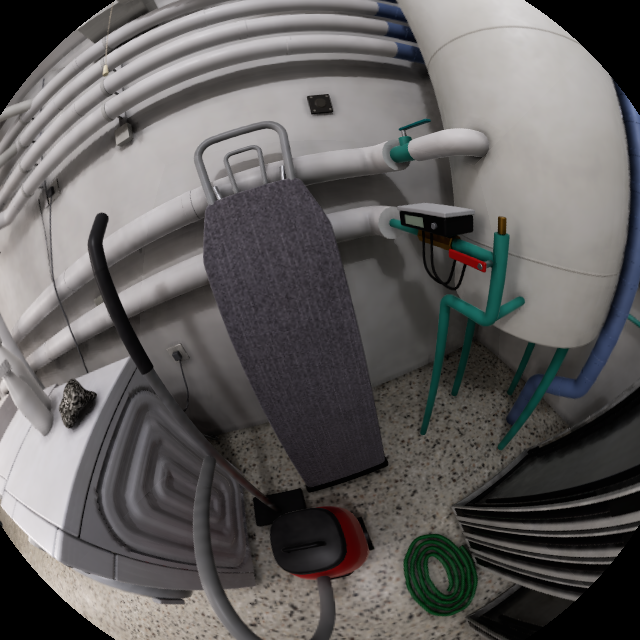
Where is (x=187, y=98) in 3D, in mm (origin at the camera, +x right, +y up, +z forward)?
(-454, 760, 420)

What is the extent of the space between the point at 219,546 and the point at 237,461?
0.564 metres

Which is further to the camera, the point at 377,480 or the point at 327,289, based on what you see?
the point at 377,480

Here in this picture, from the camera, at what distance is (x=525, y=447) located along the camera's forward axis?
658mm

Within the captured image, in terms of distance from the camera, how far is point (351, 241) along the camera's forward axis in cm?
83.9

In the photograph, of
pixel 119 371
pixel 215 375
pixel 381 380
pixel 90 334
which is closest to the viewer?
pixel 119 371

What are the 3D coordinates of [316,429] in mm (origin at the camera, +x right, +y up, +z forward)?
(-12, -375, 722)

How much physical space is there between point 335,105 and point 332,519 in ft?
4.163

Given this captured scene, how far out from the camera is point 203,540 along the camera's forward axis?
0.244m

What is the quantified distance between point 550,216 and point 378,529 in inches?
44.11

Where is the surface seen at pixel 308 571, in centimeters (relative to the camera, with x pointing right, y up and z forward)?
(-2.7, -58.4, 29.7)

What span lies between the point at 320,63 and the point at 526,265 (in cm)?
93.7

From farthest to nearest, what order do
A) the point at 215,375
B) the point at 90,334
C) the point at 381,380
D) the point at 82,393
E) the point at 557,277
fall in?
the point at 381,380 → the point at 215,375 → the point at 90,334 → the point at 82,393 → the point at 557,277

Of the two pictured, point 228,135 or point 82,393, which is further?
point 228,135

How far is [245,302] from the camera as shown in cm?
58.2

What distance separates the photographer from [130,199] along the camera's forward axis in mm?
539

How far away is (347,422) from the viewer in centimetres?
73.7

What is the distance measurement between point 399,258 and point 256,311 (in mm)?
655

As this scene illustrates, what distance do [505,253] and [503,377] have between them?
3.875 ft

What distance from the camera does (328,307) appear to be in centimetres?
62.6

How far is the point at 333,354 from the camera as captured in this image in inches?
26.09

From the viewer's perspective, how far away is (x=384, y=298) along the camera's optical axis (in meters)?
1.002
